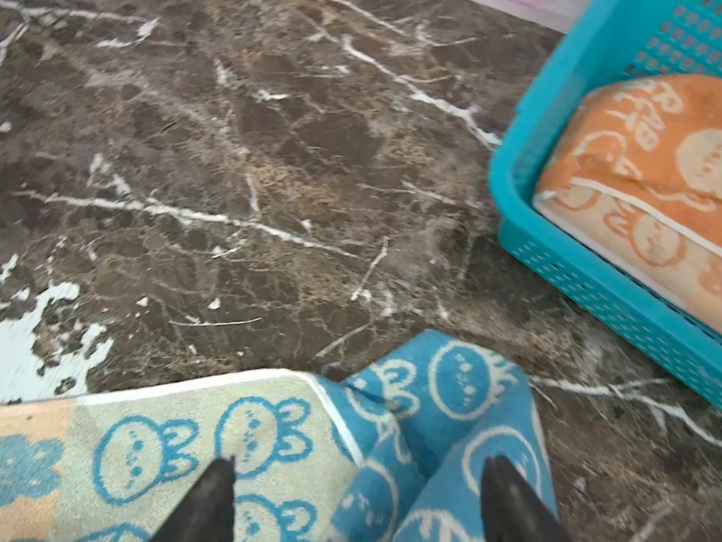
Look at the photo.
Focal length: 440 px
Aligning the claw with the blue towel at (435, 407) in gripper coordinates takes 5.8 centimeters to the right and 15.6 centimeters down.
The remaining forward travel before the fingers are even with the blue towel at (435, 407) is 16.1 centimeters.
